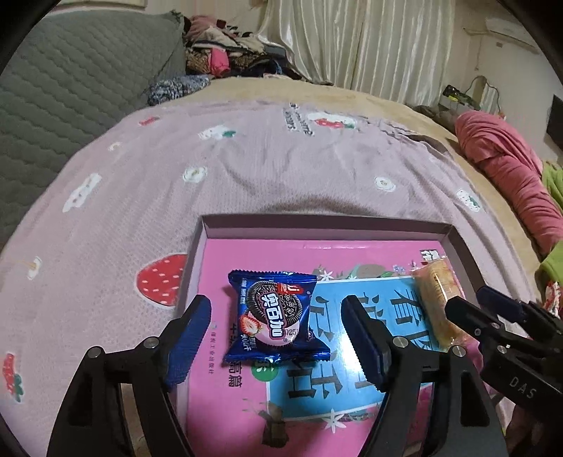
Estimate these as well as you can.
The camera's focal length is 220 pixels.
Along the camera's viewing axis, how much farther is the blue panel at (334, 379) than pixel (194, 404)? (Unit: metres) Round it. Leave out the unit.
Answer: 0.02
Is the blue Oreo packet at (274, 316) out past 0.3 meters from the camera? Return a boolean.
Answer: false
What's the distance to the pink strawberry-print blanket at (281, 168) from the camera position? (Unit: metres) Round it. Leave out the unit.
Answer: 0.29
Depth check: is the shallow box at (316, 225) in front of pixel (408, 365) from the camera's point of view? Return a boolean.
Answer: false
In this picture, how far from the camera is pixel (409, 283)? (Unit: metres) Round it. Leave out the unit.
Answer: 0.19
